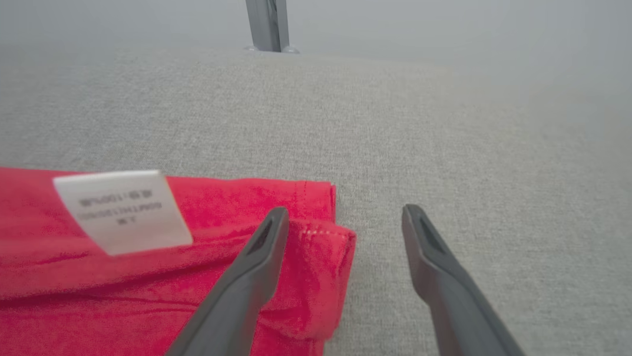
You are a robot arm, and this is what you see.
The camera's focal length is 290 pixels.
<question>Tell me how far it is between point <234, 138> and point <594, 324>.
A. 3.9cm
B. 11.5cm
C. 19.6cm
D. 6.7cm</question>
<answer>C</answer>
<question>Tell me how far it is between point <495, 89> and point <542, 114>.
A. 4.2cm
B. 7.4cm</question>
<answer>A</answer>
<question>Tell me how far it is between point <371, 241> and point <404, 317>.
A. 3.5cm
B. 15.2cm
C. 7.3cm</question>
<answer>A</answer>
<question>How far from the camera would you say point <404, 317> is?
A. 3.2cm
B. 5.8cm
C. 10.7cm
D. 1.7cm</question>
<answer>C</answer>
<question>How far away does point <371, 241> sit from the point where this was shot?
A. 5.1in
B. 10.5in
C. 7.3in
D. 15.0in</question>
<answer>A</answer>
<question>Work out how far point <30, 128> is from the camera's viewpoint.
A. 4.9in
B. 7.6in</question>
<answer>B</answer>
